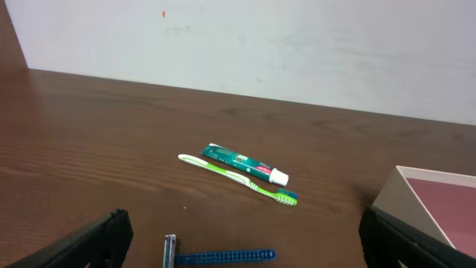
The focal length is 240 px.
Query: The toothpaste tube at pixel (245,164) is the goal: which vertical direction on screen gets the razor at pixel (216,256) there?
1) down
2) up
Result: 2
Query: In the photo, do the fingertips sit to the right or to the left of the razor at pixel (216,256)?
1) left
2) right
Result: 2
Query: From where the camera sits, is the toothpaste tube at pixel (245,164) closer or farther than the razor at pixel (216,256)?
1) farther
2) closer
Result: 1
